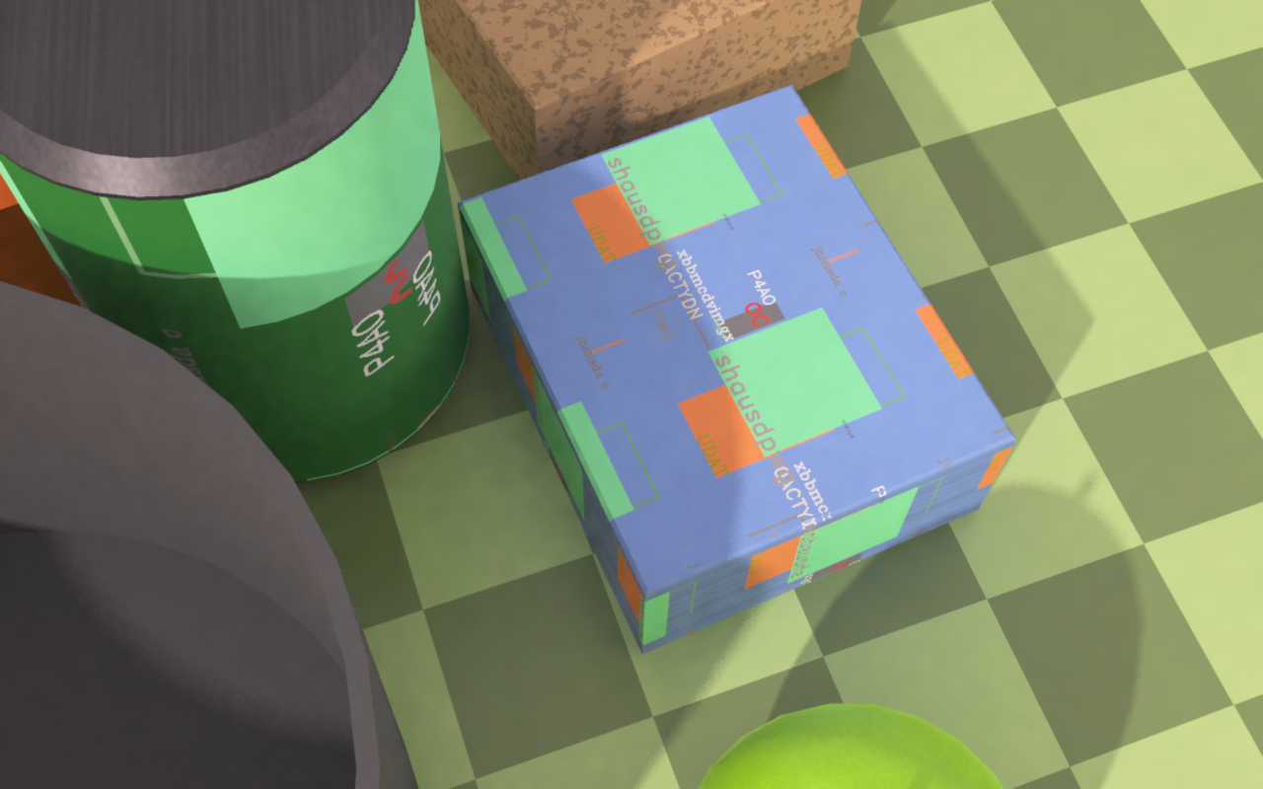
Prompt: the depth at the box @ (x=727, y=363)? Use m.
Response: 0.288 m

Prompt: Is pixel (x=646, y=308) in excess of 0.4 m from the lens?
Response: no

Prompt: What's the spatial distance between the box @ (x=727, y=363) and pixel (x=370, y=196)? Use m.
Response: 0.081 m

